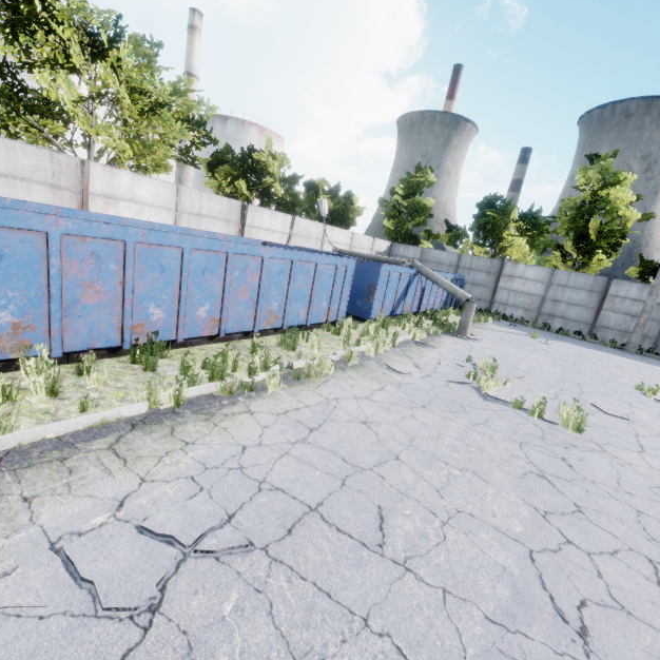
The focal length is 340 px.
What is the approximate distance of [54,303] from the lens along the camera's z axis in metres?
4.94

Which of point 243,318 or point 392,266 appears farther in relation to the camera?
point 392,266

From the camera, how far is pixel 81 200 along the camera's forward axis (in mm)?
10481

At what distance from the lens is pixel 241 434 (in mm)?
4448

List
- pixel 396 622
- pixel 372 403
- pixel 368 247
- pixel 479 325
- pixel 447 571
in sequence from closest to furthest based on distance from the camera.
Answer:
pixel 396 622 < pixel 447 571 < pixel 372 403 < pixel 479 325 < pixel 368 247

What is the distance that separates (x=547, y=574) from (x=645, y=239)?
326 feet

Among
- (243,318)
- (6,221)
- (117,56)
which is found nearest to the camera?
(6,221)

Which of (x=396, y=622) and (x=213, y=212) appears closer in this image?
(x=396, y=622)

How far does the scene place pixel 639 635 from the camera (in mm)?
2749

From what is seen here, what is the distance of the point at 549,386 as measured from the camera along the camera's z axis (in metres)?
9.22

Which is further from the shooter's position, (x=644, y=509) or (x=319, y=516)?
(x=644, y=509)

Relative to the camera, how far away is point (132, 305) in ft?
19.1

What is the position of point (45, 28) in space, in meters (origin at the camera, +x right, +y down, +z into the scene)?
(-9.83, -10.41, 11.77)

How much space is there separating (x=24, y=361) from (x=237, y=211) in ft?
38.8

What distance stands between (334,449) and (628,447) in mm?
5838

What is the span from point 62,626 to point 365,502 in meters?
2.58

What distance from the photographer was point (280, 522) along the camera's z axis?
320 cm

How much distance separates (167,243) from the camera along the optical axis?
5.98 metres

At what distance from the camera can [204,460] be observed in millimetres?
3843

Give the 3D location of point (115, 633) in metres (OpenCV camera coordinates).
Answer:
(-1.36, 1.93, 2.13)

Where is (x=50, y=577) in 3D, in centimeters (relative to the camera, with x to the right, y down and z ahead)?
(-195, 172, 234)

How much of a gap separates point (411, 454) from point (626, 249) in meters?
95.8

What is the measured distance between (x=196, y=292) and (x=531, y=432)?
22.7 feet
